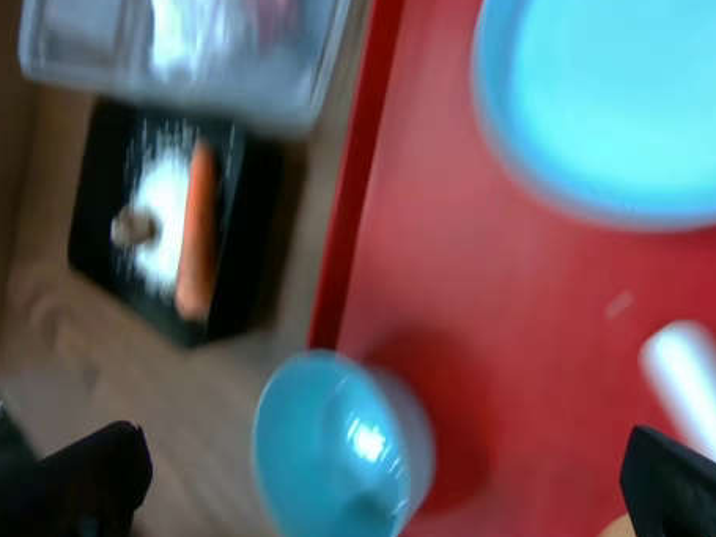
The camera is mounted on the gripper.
1. Quick one: is the light blue bowl seen at x=342, y=457 leftward of the tool tip?
Yes.
2. What's the approach distance from the fingertips to the carrot seen at x=199, y=255 (inches)? A rough figure will do.
12
3. How far must I push the gripper forward so the fingertips line up with the light blue bowl seen at x=342, y=457 (inches)? A rough figure will do.
7
4. Do you need to move left to be aligned with the carrot seen at x=199, y=255?
Yes.
